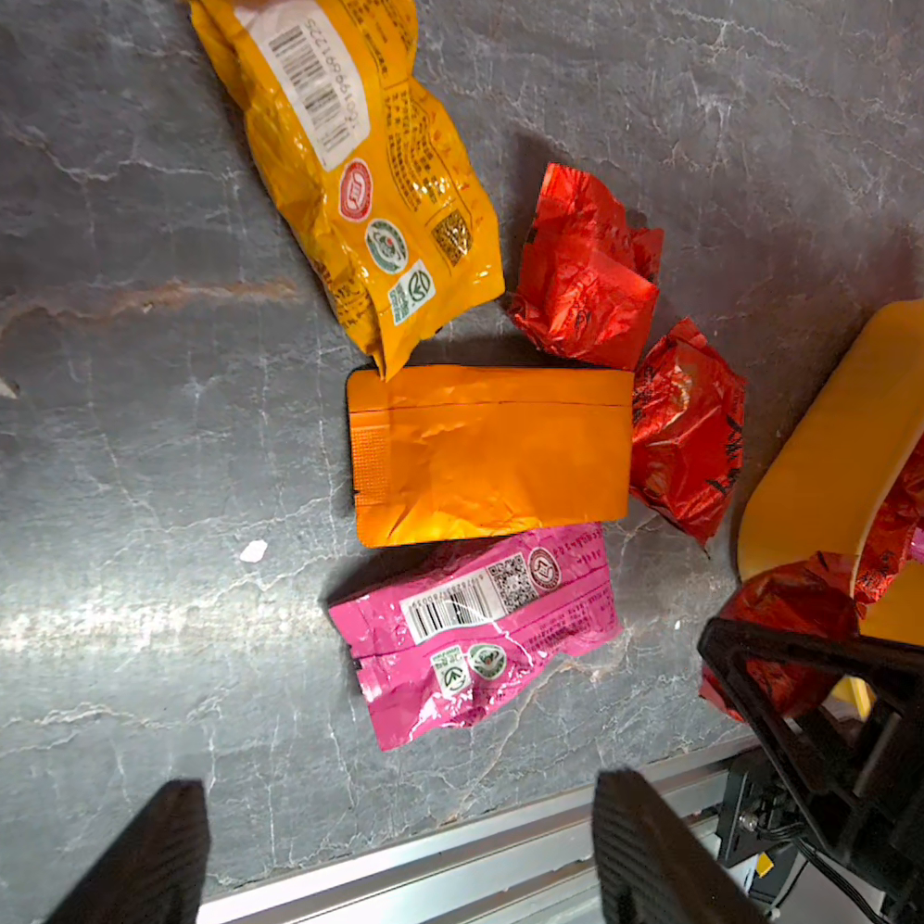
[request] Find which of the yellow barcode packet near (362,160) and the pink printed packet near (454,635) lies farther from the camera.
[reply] pink printed packet
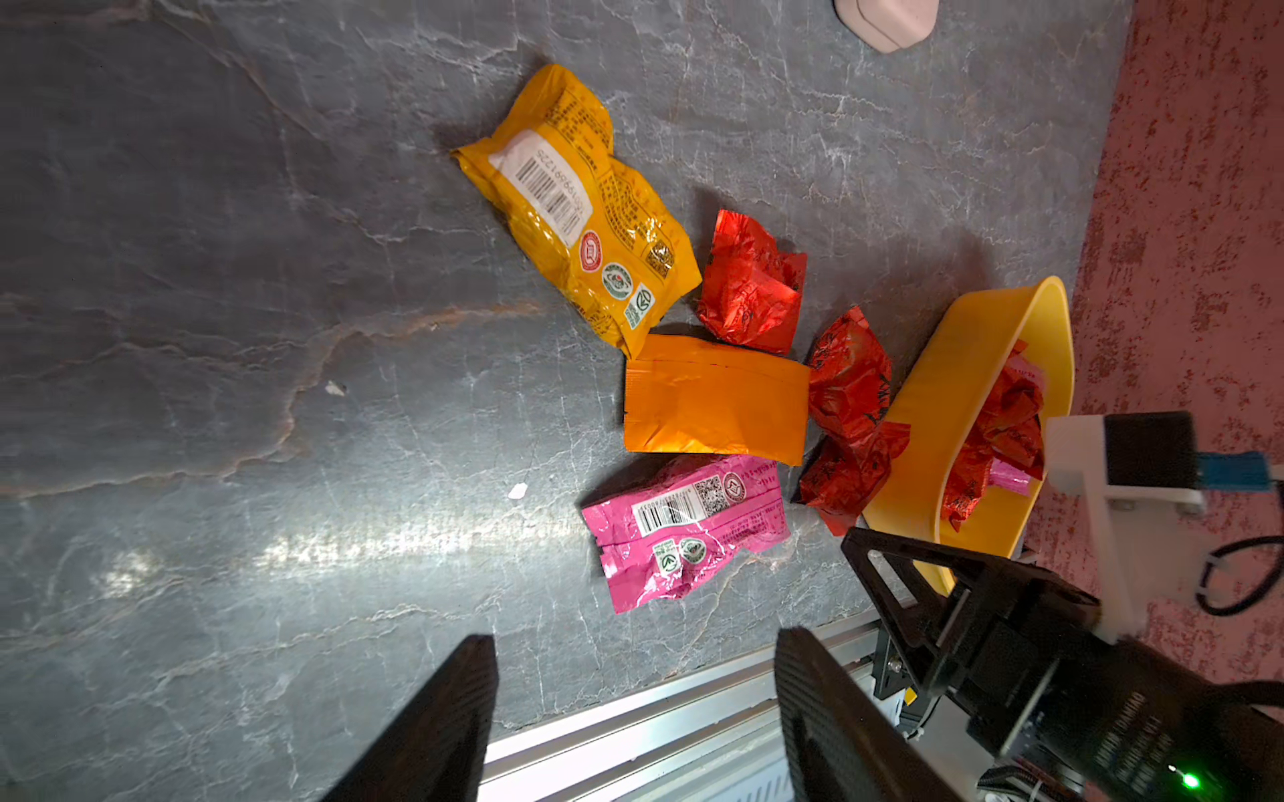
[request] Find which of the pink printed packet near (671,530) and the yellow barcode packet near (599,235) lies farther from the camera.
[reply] pink printed packet
